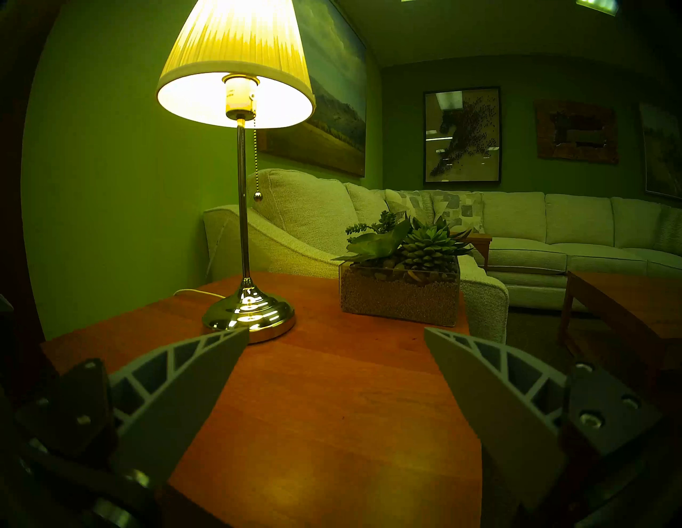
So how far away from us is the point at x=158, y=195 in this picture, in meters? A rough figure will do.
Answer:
0.8m
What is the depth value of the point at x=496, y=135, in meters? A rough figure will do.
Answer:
2.4m
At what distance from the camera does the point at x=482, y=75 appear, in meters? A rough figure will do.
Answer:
2.4m
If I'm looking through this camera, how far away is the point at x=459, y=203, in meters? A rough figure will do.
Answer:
2.2m
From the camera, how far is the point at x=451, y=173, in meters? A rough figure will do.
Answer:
2.7m
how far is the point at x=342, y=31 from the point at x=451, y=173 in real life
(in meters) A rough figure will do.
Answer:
1.7m
